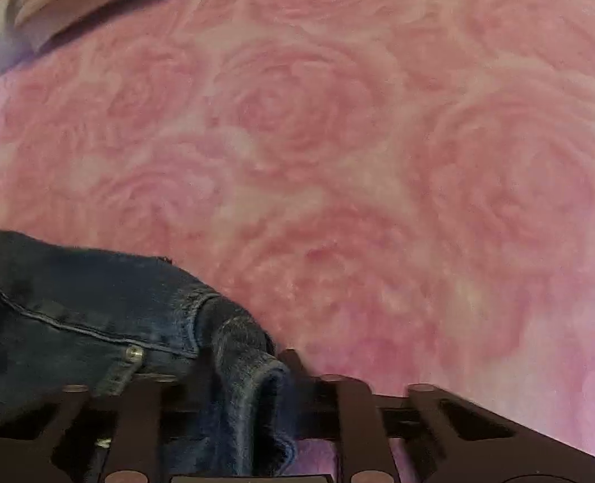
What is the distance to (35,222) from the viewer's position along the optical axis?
27.0 cm

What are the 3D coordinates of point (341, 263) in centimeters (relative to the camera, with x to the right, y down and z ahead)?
(1.9, 0.9, 18.1)

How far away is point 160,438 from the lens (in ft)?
0.22

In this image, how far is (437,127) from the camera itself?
0.21m

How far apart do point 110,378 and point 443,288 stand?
145 mm

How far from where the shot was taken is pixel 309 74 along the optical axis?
25.6 cm

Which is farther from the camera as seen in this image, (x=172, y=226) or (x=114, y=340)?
(x=172, y=226)

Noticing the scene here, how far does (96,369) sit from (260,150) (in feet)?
0.48

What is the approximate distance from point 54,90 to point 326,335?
0.39 metres

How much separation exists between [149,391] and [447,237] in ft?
0.45

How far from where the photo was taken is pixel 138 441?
62 millimetres

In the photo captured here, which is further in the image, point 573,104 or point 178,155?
point 178,155

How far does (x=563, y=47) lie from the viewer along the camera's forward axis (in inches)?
8.28

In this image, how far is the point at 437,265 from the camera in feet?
0.55

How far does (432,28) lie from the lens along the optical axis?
0.25 m

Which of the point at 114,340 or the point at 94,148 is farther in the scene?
the point at 94,148

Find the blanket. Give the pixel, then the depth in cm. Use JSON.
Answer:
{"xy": [419, 124], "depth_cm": 21.1}

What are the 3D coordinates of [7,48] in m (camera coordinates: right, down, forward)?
(-0.398, -0.282, 0.440)
